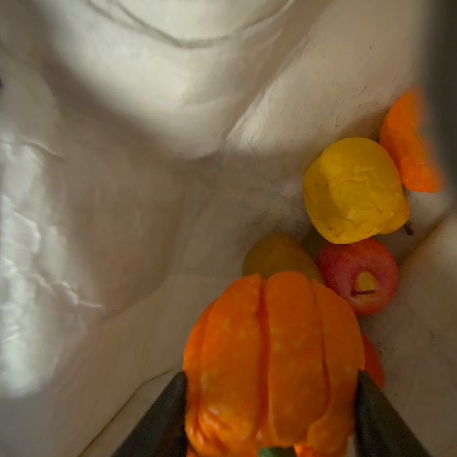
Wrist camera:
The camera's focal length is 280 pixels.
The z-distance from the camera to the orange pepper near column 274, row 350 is 8.1 cm.
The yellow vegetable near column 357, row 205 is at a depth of 17.9 cm.
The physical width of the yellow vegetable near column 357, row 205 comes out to 6.3 cm.
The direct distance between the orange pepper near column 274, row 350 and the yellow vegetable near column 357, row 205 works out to 12.1 cm.
